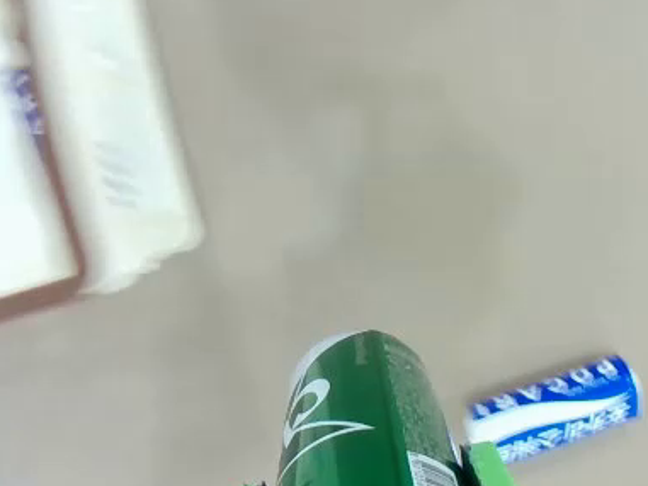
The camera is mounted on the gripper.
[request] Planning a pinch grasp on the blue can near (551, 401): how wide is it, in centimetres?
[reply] That'd be about 5.4 centimetres.
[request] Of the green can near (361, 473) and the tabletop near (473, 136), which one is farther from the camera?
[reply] Looks like the tabletop.
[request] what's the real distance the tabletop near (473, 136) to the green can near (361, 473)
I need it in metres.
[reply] They're about 0.361 metres apart.
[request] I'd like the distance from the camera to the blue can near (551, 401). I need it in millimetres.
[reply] About 444 millimetres.
